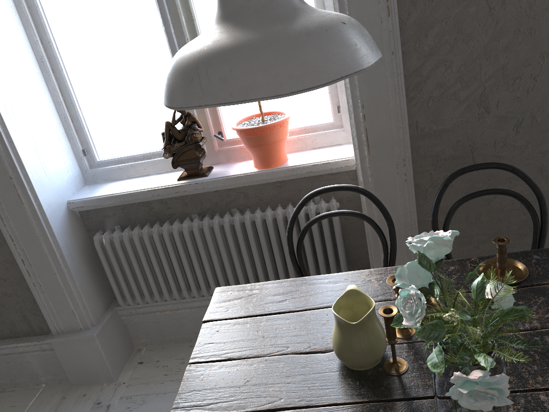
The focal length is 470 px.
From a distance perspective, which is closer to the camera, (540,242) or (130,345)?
(540,242)

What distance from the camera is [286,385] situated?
3.77ft

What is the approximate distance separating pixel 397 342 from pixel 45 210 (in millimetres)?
1651

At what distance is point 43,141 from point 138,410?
1.29 meters

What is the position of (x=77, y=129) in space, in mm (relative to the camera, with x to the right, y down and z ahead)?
(-1054, -370, 2300)

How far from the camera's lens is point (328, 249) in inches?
84.8

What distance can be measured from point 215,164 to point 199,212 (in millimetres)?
240

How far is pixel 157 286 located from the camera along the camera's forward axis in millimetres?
2357

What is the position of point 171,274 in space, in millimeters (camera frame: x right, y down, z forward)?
(-593, 329, 2287)

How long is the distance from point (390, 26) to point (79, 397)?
86.2 inches

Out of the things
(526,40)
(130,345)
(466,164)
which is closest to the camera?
(526,40)

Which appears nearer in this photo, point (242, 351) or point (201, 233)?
point (242, 351)

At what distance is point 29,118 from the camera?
6.67ft

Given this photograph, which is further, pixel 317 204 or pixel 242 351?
pixel 317 204

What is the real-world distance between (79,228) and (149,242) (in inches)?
14.5

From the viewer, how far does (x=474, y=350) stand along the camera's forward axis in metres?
0.86

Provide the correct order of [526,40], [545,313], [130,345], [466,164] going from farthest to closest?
[130,345], [466,164], [526,40], [545,313]

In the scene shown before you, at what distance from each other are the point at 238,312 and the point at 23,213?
1.17 metres

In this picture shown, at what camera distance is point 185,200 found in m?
2.22

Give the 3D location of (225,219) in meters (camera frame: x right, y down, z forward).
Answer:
(-0.31, 0.06, 2.13)

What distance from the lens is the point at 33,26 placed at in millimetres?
2095

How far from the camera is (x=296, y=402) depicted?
1098 mm

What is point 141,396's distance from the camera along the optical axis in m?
2.25
